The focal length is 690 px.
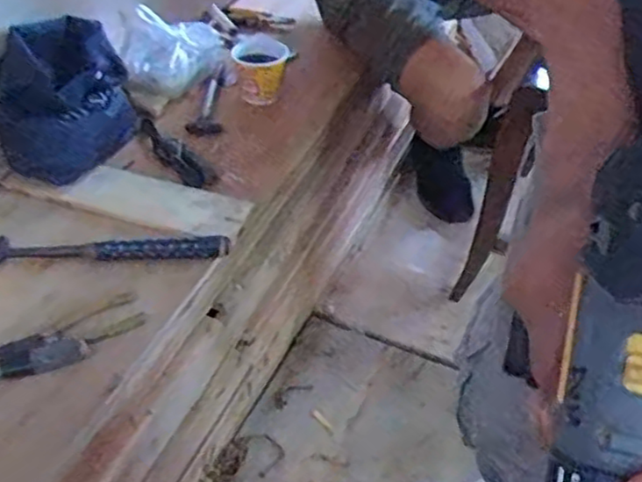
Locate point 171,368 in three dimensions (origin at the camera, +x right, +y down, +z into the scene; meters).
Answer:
(-0.182, 0.154, 0.831)

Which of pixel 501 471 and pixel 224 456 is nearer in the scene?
pixel 501 471

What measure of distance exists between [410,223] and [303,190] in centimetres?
38.4

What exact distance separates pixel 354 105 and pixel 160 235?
530mm

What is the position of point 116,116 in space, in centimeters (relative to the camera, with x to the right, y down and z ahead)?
(-31.6, -19.2, 105.9)

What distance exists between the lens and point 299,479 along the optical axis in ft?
3.228

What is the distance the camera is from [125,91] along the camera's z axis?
1067 millimetres

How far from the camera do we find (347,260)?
132.1 cm

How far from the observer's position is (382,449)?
103.8 centimetres

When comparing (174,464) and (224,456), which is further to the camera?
(224,456)

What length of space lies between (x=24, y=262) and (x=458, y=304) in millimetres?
736

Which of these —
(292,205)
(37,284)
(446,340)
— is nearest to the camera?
(37,284)

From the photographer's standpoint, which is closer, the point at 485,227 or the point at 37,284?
the point at 37,284

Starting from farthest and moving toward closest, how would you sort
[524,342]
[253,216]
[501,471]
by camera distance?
[253,216]
[501,471]
[524,342]

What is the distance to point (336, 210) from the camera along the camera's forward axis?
49.72 inches

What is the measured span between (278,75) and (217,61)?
141 mm

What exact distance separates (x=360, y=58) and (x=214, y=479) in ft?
2.508

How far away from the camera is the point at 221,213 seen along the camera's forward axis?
3.081 feet

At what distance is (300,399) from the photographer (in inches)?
43.13

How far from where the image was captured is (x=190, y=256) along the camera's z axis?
867 mm

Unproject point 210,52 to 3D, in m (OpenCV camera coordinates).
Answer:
(-0.202, -0.343, 1.254)

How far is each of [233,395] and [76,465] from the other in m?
0.313

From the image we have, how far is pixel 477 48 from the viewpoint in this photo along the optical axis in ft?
6.520
